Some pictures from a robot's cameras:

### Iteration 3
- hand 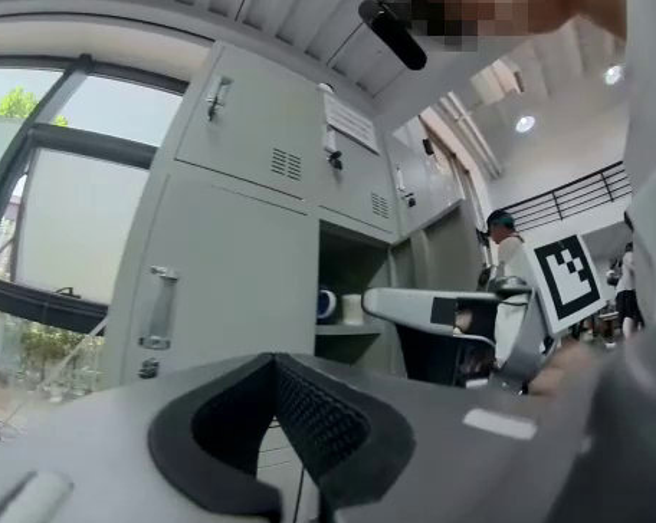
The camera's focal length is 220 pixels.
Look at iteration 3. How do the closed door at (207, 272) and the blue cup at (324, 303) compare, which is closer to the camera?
Between the closed door at (207, 272) and the blue cup at (324, 303), the one more in the foreground is the closed door.

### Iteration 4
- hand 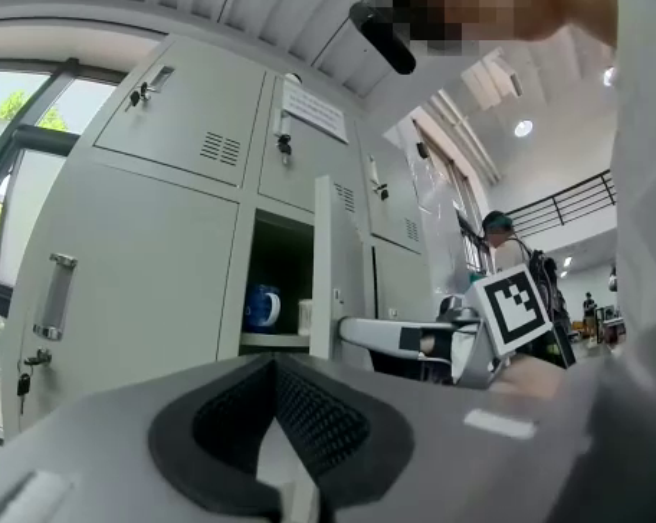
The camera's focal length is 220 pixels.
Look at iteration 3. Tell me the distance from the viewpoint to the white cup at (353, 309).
From where the picture was taken, the white cup at (353, 309) is about 55.2 cm away.
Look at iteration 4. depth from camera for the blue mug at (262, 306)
Along the camera's viewing axis, the blue mug at (262, 306) is 38.8 cm out.
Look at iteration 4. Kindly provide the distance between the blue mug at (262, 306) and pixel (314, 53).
distance from the blue mug at (262, 306) to pixel (314, 53) is roughly 179.8 cm
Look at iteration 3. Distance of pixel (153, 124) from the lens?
Along the camera's viewing axis, pixel (153, 124) is 87.9 cm out.
